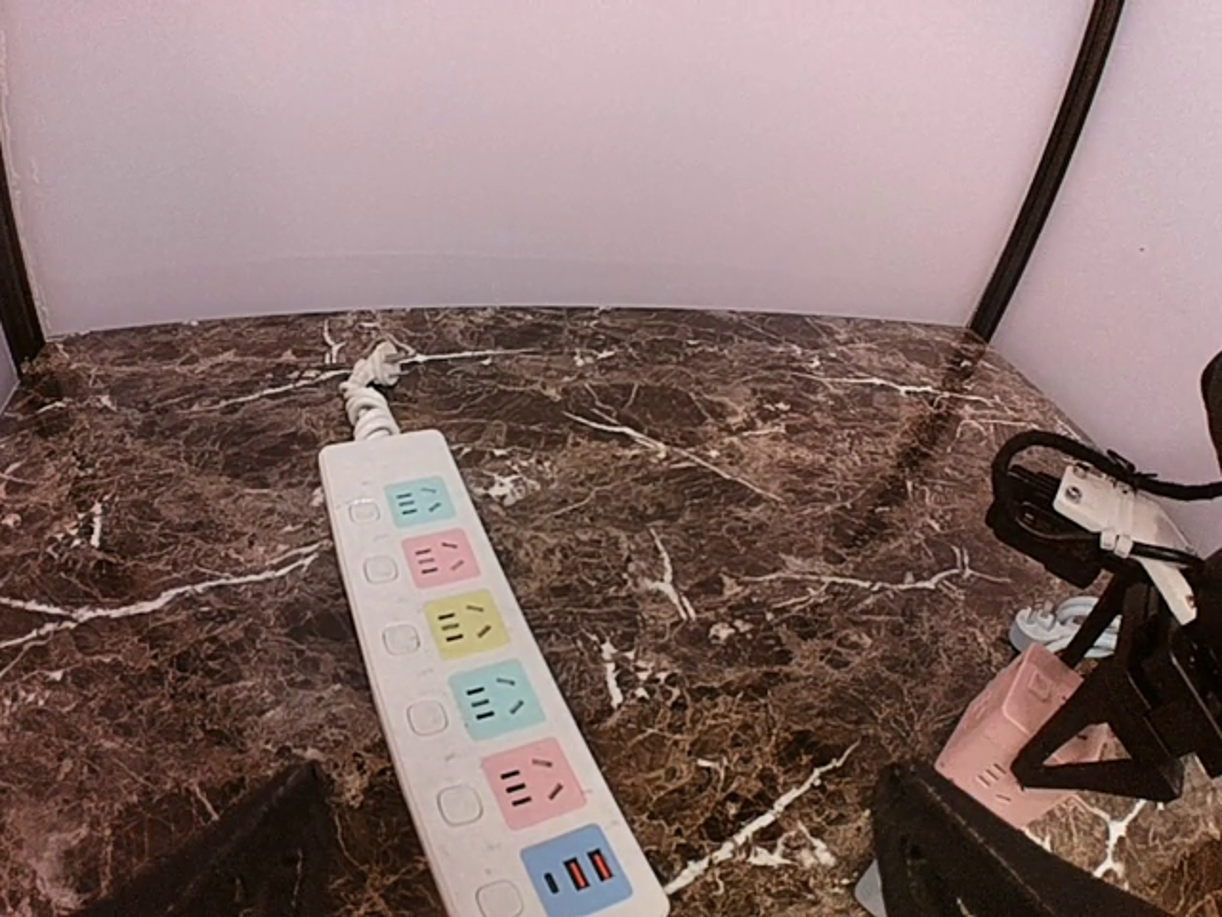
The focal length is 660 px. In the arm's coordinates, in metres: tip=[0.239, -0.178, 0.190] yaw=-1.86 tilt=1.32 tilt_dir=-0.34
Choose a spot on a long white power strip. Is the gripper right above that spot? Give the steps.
Long white power strip: at (524, 830)
Where the gripper would land: below the picture
Error right in the picture: about -0.003 m
Error up in the picture: about 0.047 m
Picture right, in the arm's axes = (cos(yaw), sin(yaw)) = (cos(-1.86), sin(-1.86)) = (-0.285, -0.958)
Picture up, in the arm's axes = (-sin(yaw), cos(yaw)) = (0.958, -0.285)
Move = error right * picture right + error up * picture up = -0.003 * (-0.285, -0.958) + 0.047 * (0.958, -0.285) = (0.046, -0.011) m
Target = tip + move = (0.239, -0.178) + (0.046, -0.011) = (0.285, -0.189) m
Distance to move = sqrt(0.046^2 + (-0.011)^2) = 0.047 m
Lined up (within 0.02 m)? 0.047 >= 0.02, so no
